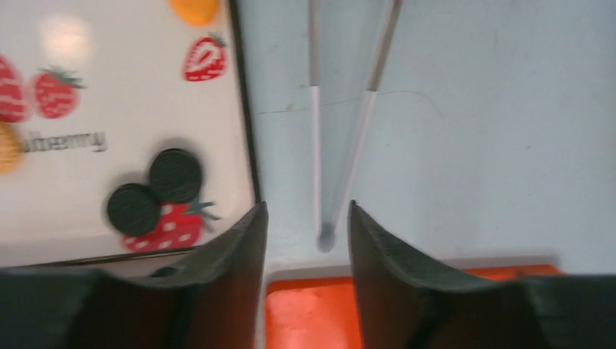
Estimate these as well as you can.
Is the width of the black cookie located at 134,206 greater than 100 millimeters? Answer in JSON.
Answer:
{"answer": false}
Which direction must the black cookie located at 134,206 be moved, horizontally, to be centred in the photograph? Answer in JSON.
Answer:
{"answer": "right"}
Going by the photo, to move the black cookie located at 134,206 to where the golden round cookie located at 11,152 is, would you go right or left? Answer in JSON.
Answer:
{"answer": "left"}
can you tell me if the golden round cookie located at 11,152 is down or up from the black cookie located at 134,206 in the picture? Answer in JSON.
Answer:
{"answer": "up"}
